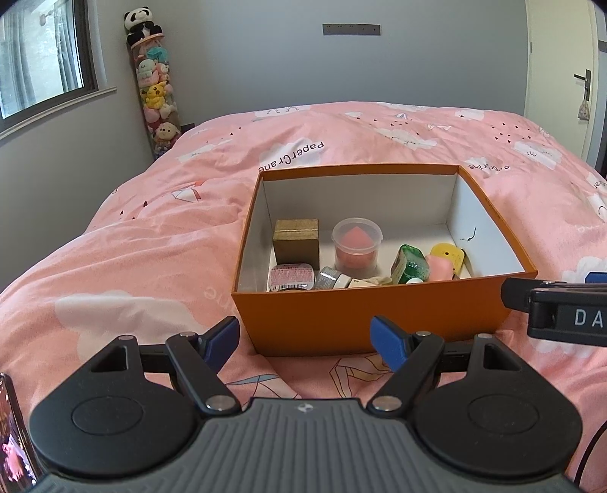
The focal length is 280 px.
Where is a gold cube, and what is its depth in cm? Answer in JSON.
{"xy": [297, 242], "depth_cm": 36.3}
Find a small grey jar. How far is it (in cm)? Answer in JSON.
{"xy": [327, 278], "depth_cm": 33.1}
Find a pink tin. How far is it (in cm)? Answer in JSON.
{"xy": [291, 276], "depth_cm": 36.7}
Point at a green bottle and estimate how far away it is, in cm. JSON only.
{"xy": [409, 263], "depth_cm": 31.0}
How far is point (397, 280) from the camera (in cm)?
31.5
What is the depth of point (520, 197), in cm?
34.4
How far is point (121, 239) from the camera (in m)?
0.32
